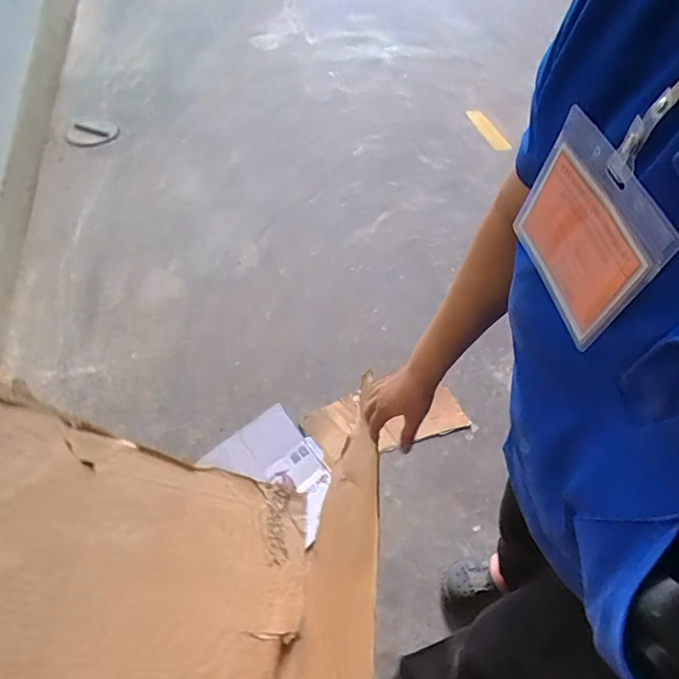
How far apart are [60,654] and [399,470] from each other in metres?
0.826

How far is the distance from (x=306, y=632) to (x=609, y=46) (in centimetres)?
121.0

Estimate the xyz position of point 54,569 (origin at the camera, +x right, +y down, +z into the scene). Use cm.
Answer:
(-47.7, 38.5, 82.3)

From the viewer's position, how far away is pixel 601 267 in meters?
0.248

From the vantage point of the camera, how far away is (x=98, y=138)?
98.58 inches

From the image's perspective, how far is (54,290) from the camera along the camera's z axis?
5.643 feet

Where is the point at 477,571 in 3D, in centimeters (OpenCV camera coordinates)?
(32.2, 54.1, 112.2)

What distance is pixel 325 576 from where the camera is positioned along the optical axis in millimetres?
957

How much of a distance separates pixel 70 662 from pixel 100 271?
4.272 ft

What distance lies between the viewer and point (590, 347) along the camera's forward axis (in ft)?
0.859

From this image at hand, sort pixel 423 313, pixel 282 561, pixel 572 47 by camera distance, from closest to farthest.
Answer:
pixel 572 47
pixel 282 561
pixel 423 313

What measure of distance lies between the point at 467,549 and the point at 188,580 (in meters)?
0.669

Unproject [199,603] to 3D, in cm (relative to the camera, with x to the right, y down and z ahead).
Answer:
(-27.6, 52.1, 96.3)

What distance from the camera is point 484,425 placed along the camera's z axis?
142.6 centimetres

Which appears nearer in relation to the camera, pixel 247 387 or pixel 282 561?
pixel 282 561

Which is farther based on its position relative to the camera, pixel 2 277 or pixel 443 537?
pixel 2 277

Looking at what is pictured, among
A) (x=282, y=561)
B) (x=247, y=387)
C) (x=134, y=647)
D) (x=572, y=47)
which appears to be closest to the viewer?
(x=572, y=47)

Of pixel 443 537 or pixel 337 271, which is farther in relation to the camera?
pixel 337 271

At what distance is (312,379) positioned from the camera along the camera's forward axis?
4.962 feet

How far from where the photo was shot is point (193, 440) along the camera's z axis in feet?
4.638

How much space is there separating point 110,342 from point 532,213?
155.0 cm

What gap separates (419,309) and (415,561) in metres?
0.799

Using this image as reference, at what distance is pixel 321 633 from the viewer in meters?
1.114
